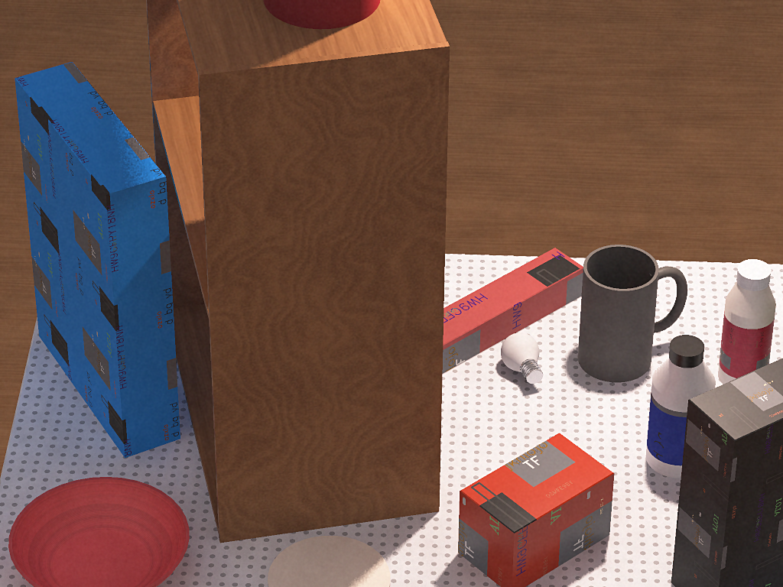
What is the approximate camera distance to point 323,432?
236.1 cm

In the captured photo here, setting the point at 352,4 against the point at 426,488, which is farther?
the point at 426,488

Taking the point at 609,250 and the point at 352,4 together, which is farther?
the point at 609,250

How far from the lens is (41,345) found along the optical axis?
103.25 inches

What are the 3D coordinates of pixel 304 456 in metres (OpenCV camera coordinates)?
(-0.074, 0.139, 2.373)

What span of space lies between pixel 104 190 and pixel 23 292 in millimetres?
1389

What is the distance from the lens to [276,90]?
213.5cm

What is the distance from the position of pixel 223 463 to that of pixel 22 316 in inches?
52.55

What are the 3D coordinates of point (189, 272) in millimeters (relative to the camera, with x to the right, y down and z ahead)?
(-191, -20, 2634)

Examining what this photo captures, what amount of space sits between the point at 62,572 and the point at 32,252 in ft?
1.11

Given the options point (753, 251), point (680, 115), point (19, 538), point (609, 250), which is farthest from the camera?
point (680, 115)

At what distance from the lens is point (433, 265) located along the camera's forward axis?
2.27m

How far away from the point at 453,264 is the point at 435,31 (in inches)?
23.19

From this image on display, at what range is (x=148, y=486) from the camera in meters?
2.42

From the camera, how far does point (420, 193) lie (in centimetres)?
222.6

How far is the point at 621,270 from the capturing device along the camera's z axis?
2.59m

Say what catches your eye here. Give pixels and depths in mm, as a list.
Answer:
- mug [622,311]: 2532 mm
- bottle [747,322]: 2524 mm

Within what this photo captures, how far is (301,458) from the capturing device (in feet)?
7.79
